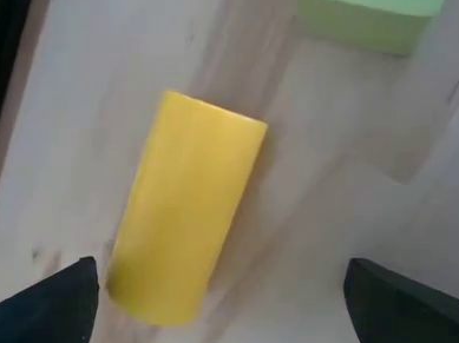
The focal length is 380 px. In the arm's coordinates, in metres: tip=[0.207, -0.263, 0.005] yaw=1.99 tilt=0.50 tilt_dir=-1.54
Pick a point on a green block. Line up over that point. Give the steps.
Green block: pixel (372, 19)
Going straight down, the gripper lands at: (240, 263)
Gap right in the image ~ 0.033 m
Gap up in the image ~ 0.063 m
Image right, in the arm's axes = (cos(yaw), sin(yaw)) = (cos(1.99), sin(1.99)) = (-0.407, 0.913)
Image up, in the arm's axes = (-sin(yaw), cos(yaw)) = (-0.913, -0.407)
Move = gap right * image right + gap up * image up = 0.033 * (-0.407, 0.913) + 0.063 * (-0.913, -0.407) = (-0.071, 0.004) m
New position = tip + move = (0.207, -0.263) + (-0.071, 0.004) = (0.136, -0.259) m
Distance to move = sqrt((-0.071)**2 + 0.004**2) = 0.071 m
Lined up before the move (within 0.02 m)? 0.071 >= 0.02, so no
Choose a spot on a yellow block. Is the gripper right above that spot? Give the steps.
Yellow block: pixel (187, 206)
Going straight down, the gripper lands at: (240, 263)
Gap right in the image ~ -0.005 m
Gap up in the image ~ 0.022 m
Image right, in the arm's axes = (cos(yaw), sin(yaw)) = (cos(1.99), sin(1.99)) = (-0.407, 0.913)
Image up, in the arm's axes = (-sin(yaw), cos(yaw)) = (-0.913, -0.407)
Move = gap right * image right + gap up * image up = -0.005 * (-0.407, 0.913) + 0.022 * (-0.913, -0.407) = (-0.018, -0.014) m
New position = tip + move = (0.207, -0.263) + (-0.018, -0.014) = (0.189, -0.277) m
Distance to move = sqrt((-0.018)**2 + (-0.014)**2) = 0.023 m
Lined up (within 0.02 m)? 0.023 >= 0.02, so no
